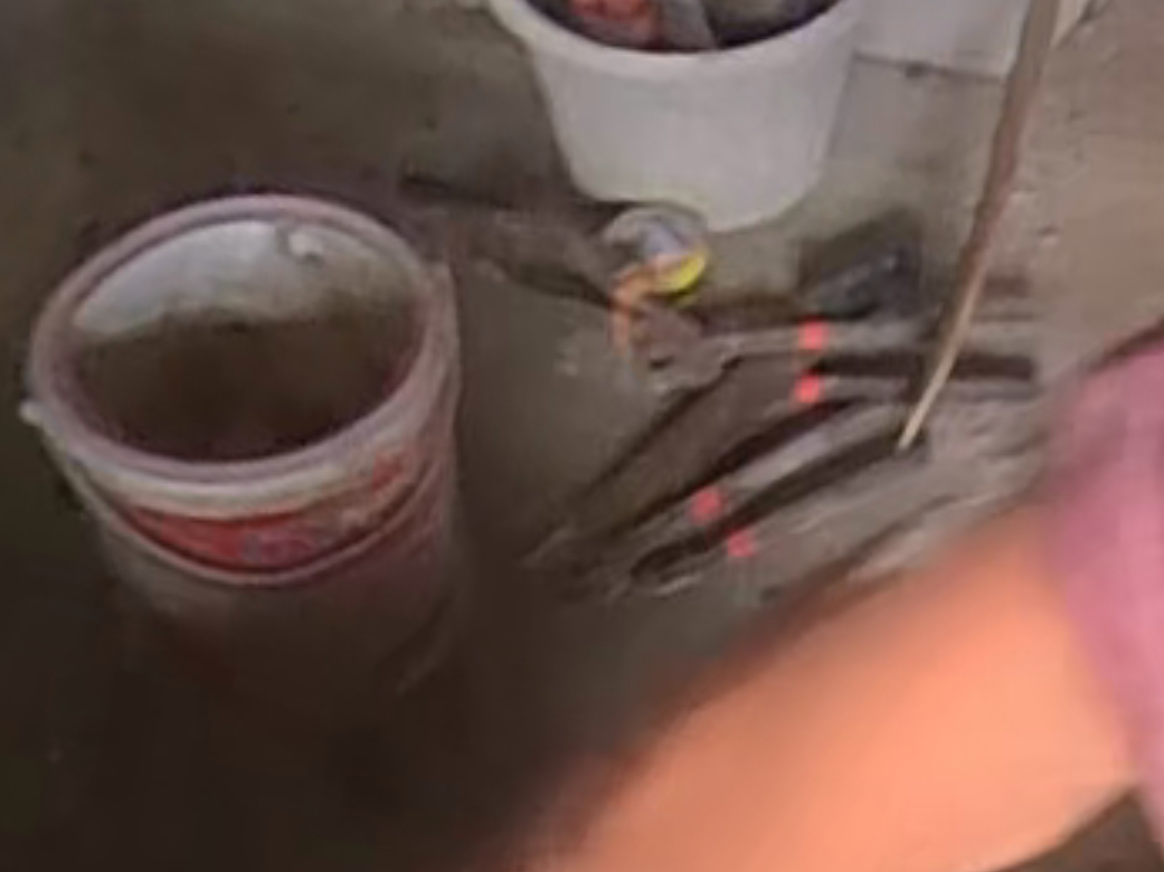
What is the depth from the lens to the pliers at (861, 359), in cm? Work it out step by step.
Edges: (633, 344), (1037, 359)
Real span across the line of sight ≈ 22.6 cm
Span in the image = √((1037 − 633)² + (359 − 344)²) = 404 px
Focal length ≈ 1960 px
Depth = focal length × real span / span in the image = 1960 × 22.6 / 404 = 109.6 cm
